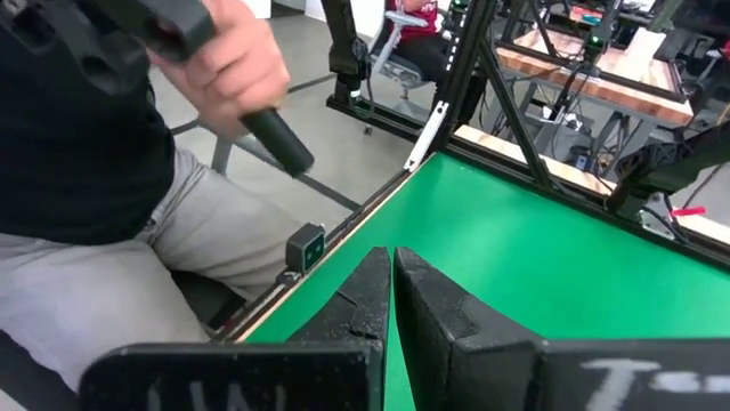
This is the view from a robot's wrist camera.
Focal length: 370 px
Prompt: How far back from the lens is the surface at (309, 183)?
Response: around 2.05 m

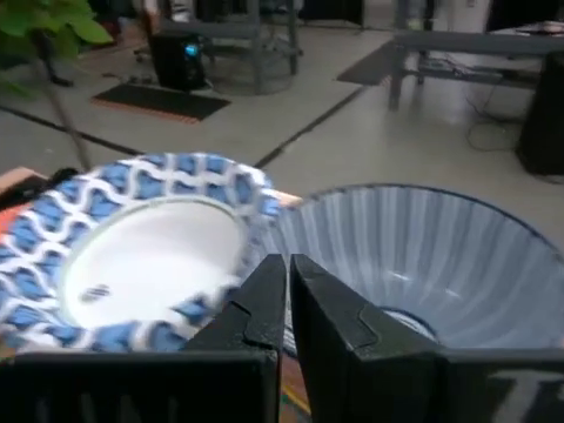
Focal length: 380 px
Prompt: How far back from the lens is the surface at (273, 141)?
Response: around 2.68 m

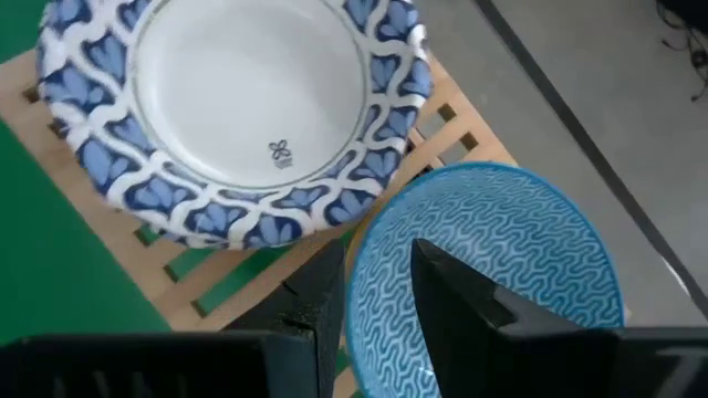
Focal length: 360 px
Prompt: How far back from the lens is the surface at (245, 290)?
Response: around 0.23 m

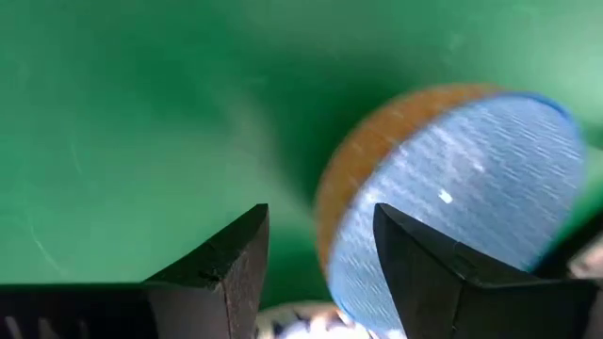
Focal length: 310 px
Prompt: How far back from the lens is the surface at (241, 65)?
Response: around 0.13 m

